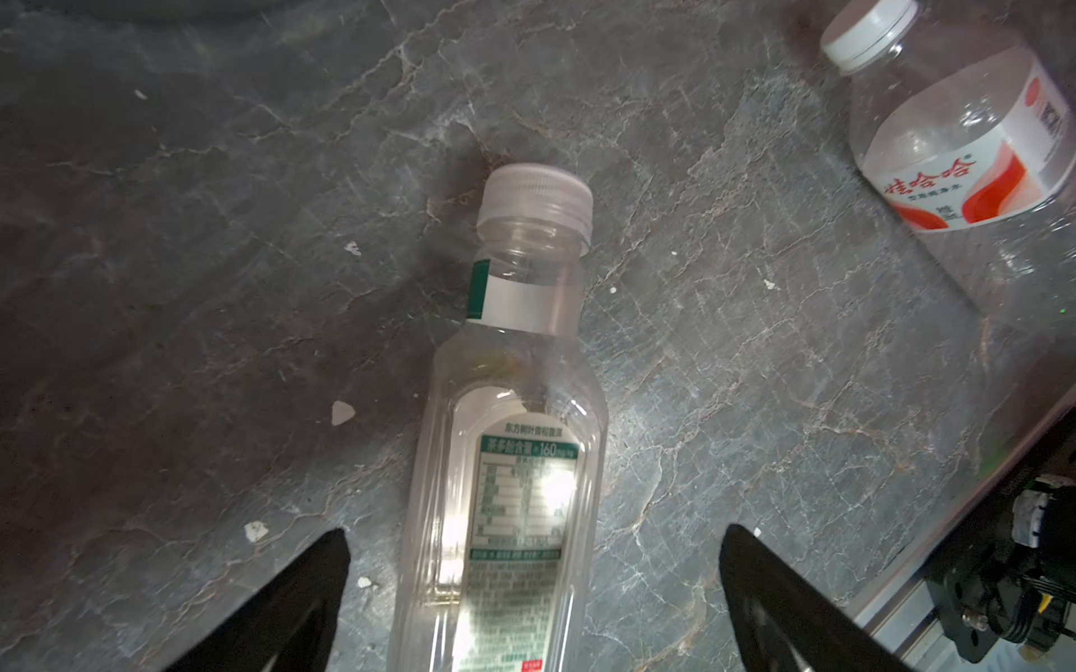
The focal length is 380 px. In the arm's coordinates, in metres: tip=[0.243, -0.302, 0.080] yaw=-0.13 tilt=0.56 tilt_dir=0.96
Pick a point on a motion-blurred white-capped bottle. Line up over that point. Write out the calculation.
Motion-blurred white-capped bottle: pixel (502, 509)
Spot straight below the gripper: (520, 531)
Offset right in the picture ≈ -0.005 m
Offset up in the picture ≈ 0.006 m
Picture right, in the arm's axes = (cos(yaw), sin(yaw)) = (cos(-0.13), sin(-0.13)) = (0.992, -0.130)
Picture up, in the arm's axes = (-sin(yaw), cos(yaw)) = (0.130, 0.992)
Move = offset right · picture right + offset up · picture up = -0.005 · (0.992, -0.130) + 0.006 · (0.130, 0.992) = (-0.004, 0.007) m
Target = tip + move = (0.243, -0.302) + (-0.004, 0.007) = (0.239, -0.295) m
Length of the move = √((-0.004)² + 0.007²) = 0.008 m
Lined up before the move (within 0.02 m)? 0.008 < 0.02, so yes
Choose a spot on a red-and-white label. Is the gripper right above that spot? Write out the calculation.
Red-and-white label: pixel (977, 185)
Spot straight below the gripper: (520, 531)
Offset right in the picture ≈ 0.233 m
Offset up in the picture ≈ 0.119 m
Picture right, in the arm's axes = (cos(yaw), sin(yaw)) = (cos(-0.13), sin(-0.13)) = (0.992, -0.130)
Picture up, in the arm's axes = (-sin(yaw), cos(yaw)) = (0.130, 0.992)
Move = offset right · picture right + offset up · picture up = 0.233 · (0.992, -0.130) + 0.119 · (0.130, 0.992) = (0.247, 0.088) m
Target = tip + move = (0.243, -0.302) + (0.247, 0.088) = (0.490, -0.214) m
Length of the move = √(0.247² + 0.088²) = 0.262 m
Lined up (within 0.02 m)? 0.262 ≥ 0.02, so no
